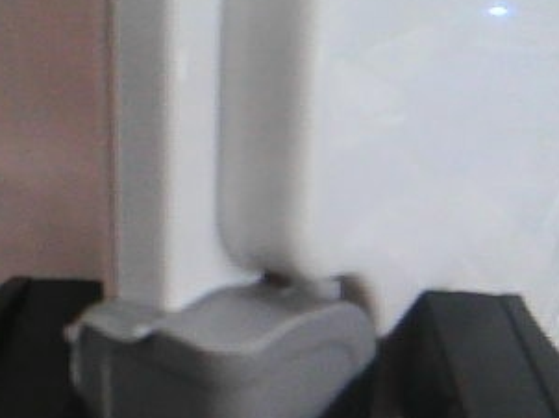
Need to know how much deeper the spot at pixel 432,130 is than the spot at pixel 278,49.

2.6 cm

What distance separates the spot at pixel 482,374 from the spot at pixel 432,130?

3.3 cm

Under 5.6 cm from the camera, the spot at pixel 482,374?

no

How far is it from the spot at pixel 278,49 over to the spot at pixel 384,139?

2.1 cm

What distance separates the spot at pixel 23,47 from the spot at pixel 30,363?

3.4 cm

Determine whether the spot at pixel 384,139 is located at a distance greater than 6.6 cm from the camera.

yes

